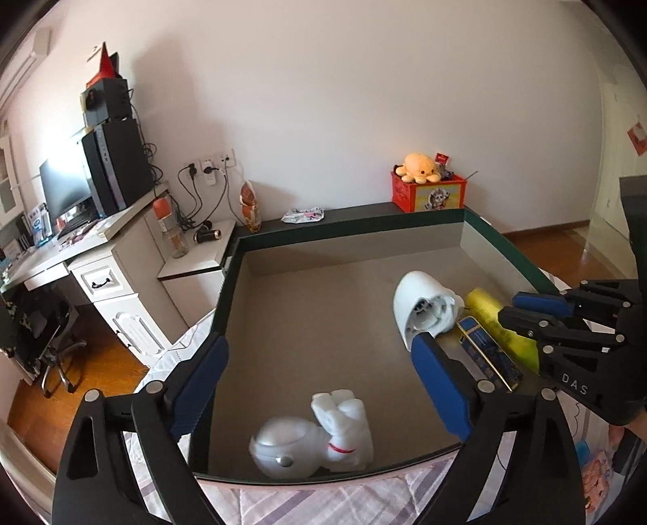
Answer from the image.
Find the distance between the white plug adapter @ (425, 307) and the camera.
Answer: Around 182 mm.
Which is the far one, the surface at (368, 165) or the orange plush @ (419, 167)?
Answer: I think the surface at (368, 165).
Is the gap between the camera and the surface at (286, 135) smaller than 770 mm? True or false?
Answer: false
